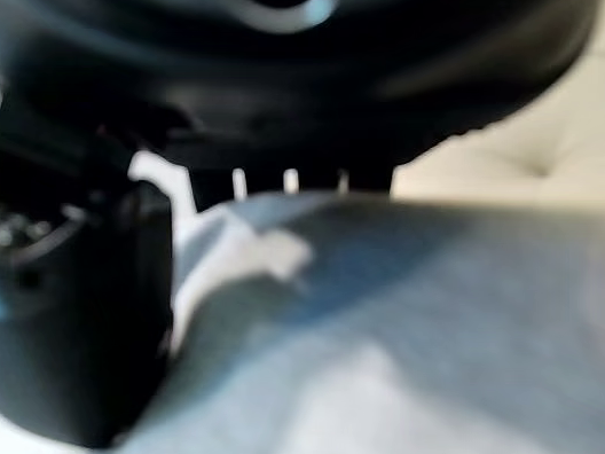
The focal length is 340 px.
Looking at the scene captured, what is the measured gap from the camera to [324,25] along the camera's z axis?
48mm

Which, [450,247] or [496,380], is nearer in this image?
[496,380]

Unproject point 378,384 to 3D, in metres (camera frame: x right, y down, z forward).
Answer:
(0.020, 0.041, 0.088)

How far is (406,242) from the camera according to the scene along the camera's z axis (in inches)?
4.64

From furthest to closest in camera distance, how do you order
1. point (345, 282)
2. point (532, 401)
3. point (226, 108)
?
1. point (345, 282)
2. point (532, 401)
3. point (226, 108)

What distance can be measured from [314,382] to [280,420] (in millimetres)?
13

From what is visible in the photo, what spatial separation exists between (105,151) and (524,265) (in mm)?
116

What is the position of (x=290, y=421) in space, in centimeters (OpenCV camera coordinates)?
(-0.3, 4.9, 8.6)

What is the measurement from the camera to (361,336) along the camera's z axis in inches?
3.78

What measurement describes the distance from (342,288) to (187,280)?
0.180 ft

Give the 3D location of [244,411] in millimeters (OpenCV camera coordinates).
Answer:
(-15, 49, 90)

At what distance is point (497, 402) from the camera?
80mm

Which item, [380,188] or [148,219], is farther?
[380,188]

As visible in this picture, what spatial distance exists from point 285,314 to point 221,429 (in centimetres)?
3.5

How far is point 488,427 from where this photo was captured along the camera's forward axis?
7.8cm

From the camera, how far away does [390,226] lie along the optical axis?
0.410ft

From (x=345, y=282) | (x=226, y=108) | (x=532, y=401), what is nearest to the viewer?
(x=226, y=108)

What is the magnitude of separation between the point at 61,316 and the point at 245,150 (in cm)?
4.7

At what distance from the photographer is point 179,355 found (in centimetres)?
10.9

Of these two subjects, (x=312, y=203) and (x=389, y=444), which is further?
(x=312, y=203)

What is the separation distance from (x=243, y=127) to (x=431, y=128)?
35 millimetres

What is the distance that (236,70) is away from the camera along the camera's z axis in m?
0.050

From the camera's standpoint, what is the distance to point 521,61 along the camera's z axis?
5.6 cm
